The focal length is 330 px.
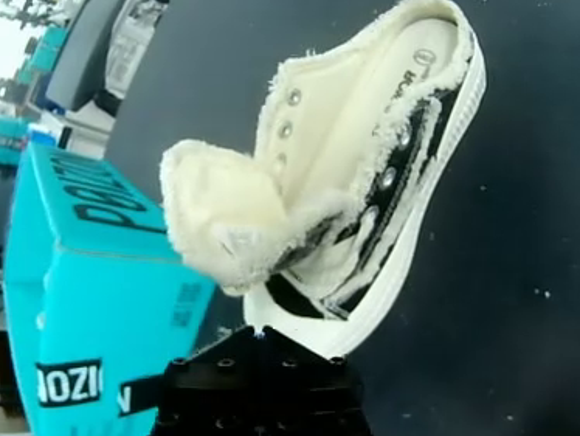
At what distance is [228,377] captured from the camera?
79mm

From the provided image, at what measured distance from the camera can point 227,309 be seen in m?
0.288

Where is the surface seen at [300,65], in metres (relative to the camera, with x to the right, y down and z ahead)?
(0.007, -0.080, 0.160)

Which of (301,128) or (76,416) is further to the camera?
(76,416)

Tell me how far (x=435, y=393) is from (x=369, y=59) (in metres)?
0.213

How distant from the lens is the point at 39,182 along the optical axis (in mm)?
266

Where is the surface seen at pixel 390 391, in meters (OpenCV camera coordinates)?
(0.069, 0.115, 0.191)

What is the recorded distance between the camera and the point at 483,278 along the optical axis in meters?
0.172

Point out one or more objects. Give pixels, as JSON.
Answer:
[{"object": "tongue", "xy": [219, 213]}]

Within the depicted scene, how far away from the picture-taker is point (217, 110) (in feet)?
1.134

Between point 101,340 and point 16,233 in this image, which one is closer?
point 101,340

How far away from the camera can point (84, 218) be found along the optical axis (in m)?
0.235

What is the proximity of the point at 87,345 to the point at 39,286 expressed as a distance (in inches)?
16.48

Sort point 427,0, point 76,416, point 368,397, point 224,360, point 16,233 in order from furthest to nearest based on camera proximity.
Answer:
1. point 16,233
2. point 76,416
3. point 368,397
4. point 427,0
5. point 224,360

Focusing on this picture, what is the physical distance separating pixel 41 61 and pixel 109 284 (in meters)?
2.690

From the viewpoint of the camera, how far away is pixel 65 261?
181mm

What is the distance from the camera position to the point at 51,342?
18.8 centimetres

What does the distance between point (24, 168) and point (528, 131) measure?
661 millimetres
